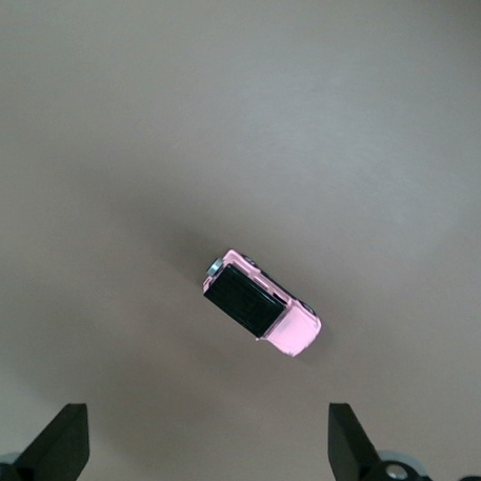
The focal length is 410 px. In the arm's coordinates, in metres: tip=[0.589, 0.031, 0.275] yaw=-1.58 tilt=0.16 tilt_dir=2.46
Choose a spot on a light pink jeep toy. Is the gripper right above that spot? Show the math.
Light pink jeep toy: pixel (237, 286)
Going straight down, the gripper lands at: (249, 267)
Error right in the picture ≈ -0.011 m
Error up in the picture ≈ -0.014 m
Picture right, in the arm's axes = (cos(yaw), sin(yaw)) = (cos(-1.58), sin(-1.58)) = (-0.009, -1.000)
Picture up, in the arm's axes = (-sin(yaw), cos(yaw)) = (1.000, -0.009)
Move = error right * picture right + error up * picture up = -0.011 * (-0.009, -1.000) + (-0.014) * (1.000, -0.009) = (-0.014, 0.011) m
New position = tip + move = (0.589, 0.031) + (-0.014, 0.011) = (0.575, 0.042) m
Length of the move = sqrt((-0.014)^2 + 0.011^2) = 0.018 m
Lined up (within 0.02 m)? 0.018 < 0.02, so yes
